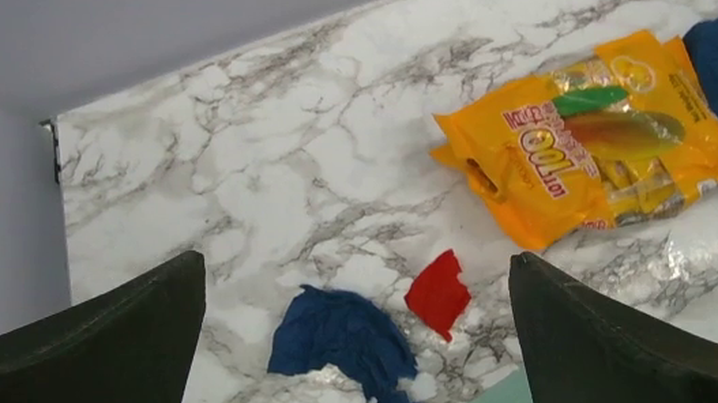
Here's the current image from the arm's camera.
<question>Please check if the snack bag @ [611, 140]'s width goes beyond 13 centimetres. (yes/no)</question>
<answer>Yes</answer>
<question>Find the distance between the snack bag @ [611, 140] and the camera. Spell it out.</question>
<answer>Thirty-eight centimetres</answer>
